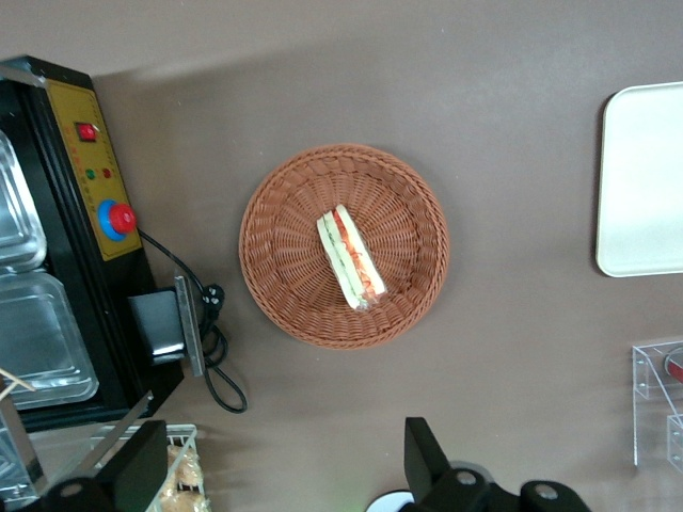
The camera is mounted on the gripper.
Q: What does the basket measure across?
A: For the basket, the width is 29.2cm.
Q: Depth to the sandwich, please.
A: In camera coordinates, the sandwich has a depth of 54.0cm.
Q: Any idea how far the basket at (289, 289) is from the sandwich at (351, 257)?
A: The sandwich lies at a distance from the basket of about 14.1cm.
